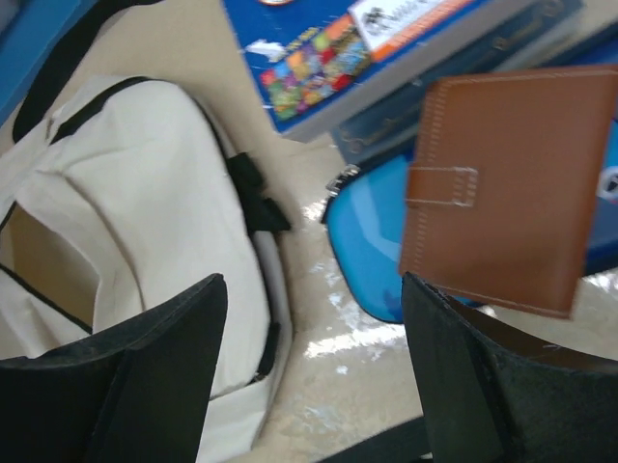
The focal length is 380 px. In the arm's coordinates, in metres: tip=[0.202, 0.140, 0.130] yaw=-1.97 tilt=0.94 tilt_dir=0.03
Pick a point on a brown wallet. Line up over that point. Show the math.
Brown wallet: pixel (503, 176)
Going straight down, the gripper lands at: (382, 262)
Error right in the picture: about 0.063 m
Error up in the picture: about 0.044 m
Picture right, in the arm's axes = (cos(yaw), sin(yaw)) = (cos(-1.97), sin(-1.97)) = (-0.389, -0.921)
Picture up, in the arm's axes = (-sin(yaw), cos(yaw)) = (0.921, -0.389)
Move = error right * picture right + error up * picture up = 0.063 * (-0.389, -0.921) + 0.044 * (0.921, -0.389) = (0.016, -0.075) m
Goal = tip + move = (0.202, 0.140) + (0.016, -0.075) = (0.218, 0.065) m
Length of the move = sqrt(0.016^2 + (-0.075)^2) = 0.077 m
Lined up already (within 0.02 m)? 0.077 >= 0.02, so no
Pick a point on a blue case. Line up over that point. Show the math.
Blue case: pixel (363, 219)
Going straight down, the gripper lands at: (382, 262)
Error right in the picture: about -0.011 m
Error up in the picture: about 0.024 m
Picture right, in the arm's axes = (cos(yaw), sin(yaw)) = (cos(-1.97), sin(-1.97)) = (-0.389, -0.921)
Picture up, in the arm's axes = (-sin(yaw), cos(yaw)) = (0.921, -0.389)
Move = error right * picture right + error up * picture up = -0.011 * (-0.389, -0.921) + 0.024 * (0.921, -0.389) = (0.026, 0.001) m
Goal = tip + move = (0.202, 0.140) + (0.026, 0.001) = (0.228, 0.141) m
Length of the move = sqrt(0.026^2 + 0.001^2) = 0.026 m
Lined up already (within 0.02 m)? 0.026 >= 0.02, so no
